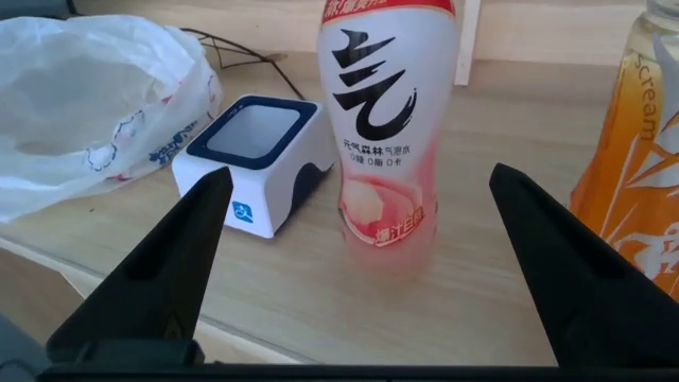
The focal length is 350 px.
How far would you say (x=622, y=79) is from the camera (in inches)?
5.74

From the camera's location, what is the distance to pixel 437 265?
24.5 cm

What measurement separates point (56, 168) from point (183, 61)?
21.1cm

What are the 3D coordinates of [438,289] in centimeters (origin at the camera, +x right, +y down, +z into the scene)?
(6.6, 6.4, 23.1)

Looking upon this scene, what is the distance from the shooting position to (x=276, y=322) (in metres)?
0.226

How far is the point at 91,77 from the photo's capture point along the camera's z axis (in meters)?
0.486

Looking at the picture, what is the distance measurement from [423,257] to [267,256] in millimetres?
117

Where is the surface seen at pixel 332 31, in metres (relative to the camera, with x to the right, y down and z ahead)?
(-0.003, -0.067, 0.143)

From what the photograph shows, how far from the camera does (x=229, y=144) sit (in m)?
0.283

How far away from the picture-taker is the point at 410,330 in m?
0.211

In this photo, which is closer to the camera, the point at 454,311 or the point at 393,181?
the point at 393,181

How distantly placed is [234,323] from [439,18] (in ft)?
0.694

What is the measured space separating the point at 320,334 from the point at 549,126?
1.053ft

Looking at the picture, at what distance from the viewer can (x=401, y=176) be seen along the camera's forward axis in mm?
178

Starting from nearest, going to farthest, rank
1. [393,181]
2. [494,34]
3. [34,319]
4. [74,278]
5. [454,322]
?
[393,181] < [454,322] < [74,278] < [494,34] < [34,319]

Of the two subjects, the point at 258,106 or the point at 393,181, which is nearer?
the point at 393,181

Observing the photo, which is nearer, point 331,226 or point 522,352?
point 522,352

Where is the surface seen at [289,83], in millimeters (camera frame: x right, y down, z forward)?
(-78, -170, 538)

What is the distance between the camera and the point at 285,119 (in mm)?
295

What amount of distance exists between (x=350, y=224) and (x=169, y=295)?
0.476 feet

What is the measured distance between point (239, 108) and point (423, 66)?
221 mm

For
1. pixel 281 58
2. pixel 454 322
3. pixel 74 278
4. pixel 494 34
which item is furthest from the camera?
pixel 281 58

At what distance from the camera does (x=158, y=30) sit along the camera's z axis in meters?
0.476
